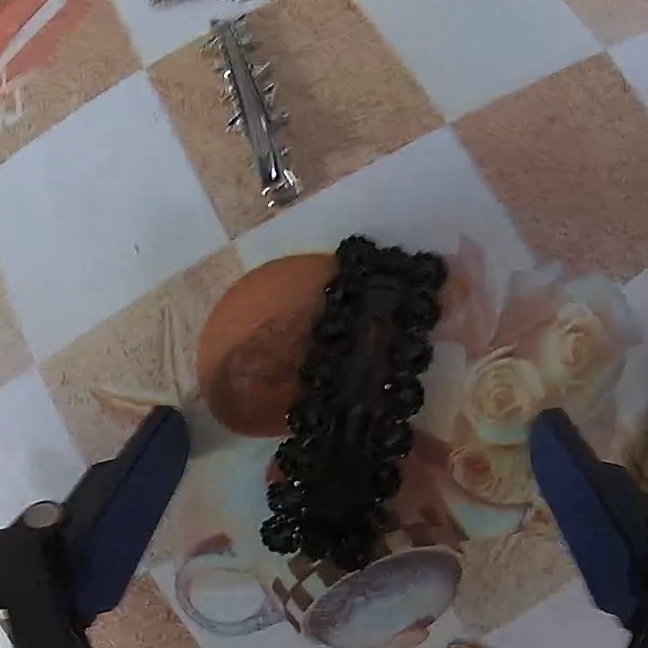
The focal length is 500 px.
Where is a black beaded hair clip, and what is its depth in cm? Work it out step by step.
Position in the image: (350, 435)
Edges: (304, 388), (410, 419)
Apparent span = √((410 − 304)² + (419 − 388)²) = 110 px
Actual span ≈ 2.6 cm
Depth = focal length × actual span ÷ apparent span = 500 × 2.6 ÷ 110 = 11.8 cm
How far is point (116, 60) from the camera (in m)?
0.13
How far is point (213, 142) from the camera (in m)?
0.13
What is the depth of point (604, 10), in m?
0.14
